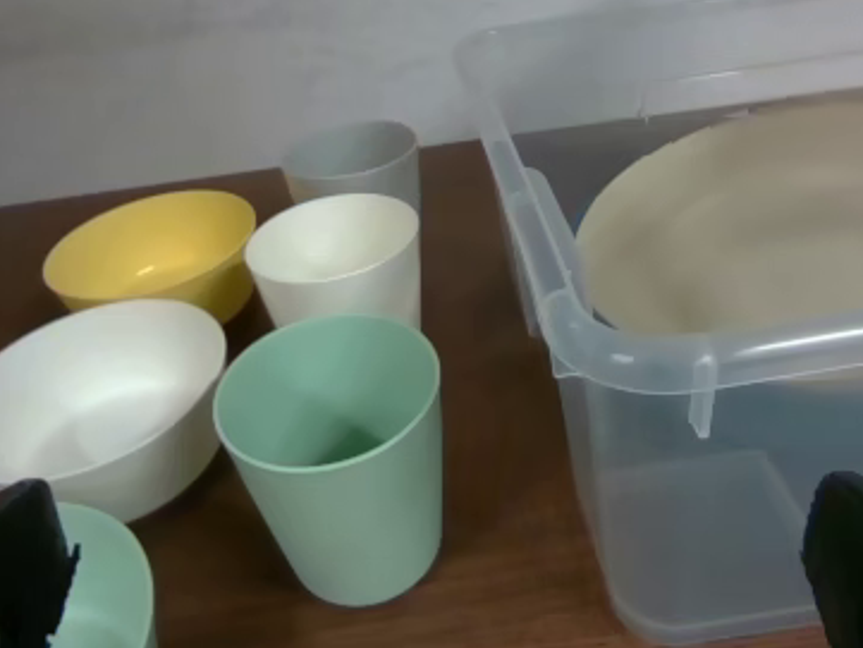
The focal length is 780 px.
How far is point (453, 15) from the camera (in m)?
0.569
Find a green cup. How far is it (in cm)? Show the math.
Position in the image: (328, 407)
Endpoints: (327, 319), (327, 601)
Span in the image = 601 - 319 = 282 px
True span ≈ 9.7 cm
Depth = focal length · true span / span in the image = 780 · 9.7 / 282 = 26.8 cm
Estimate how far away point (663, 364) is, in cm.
16.5
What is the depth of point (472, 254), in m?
0.463
